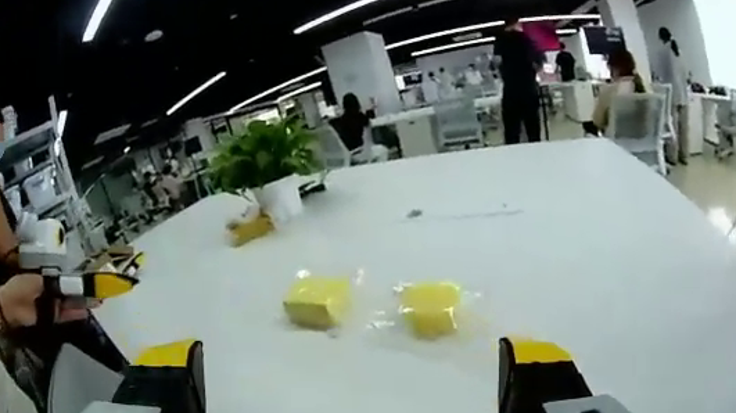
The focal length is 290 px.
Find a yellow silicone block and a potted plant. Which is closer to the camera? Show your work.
Yellow silicone block: pixel (316, 302), depth ≈ 40.0 cm
Potted plant: pixel (261, 161), depth ≈ 78.7 cm
Comparison: 40.0 < 78.7
Answer: yellow silicone block
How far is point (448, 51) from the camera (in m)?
5.376
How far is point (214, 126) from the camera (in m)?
5.525
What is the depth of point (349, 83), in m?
5.279
